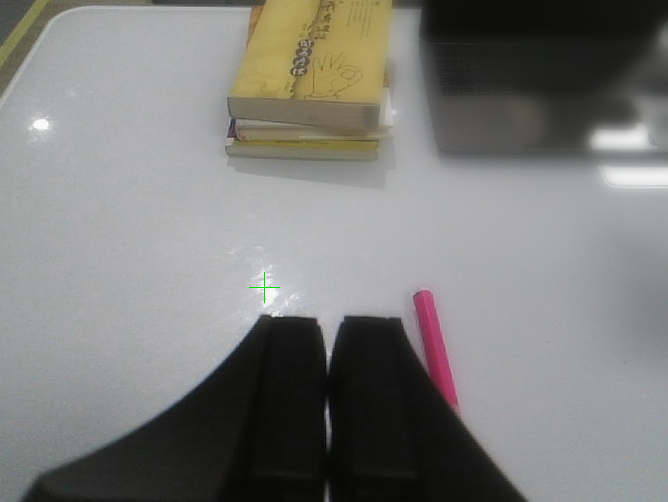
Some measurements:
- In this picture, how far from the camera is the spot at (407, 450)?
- Approx. 76 mm.
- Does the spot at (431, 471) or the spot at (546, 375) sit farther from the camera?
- The spot at (546, 375).
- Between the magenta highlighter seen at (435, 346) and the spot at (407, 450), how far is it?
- Approx. 332 mm.
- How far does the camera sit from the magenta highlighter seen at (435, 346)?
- Approx. 399 mm.
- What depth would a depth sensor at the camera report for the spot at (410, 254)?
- Approx. 471 mm.
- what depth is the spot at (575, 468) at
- Approx. 364 mm.
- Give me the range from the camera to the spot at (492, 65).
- Approx. 633 mm.
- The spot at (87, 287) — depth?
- Approx. 445 mm.
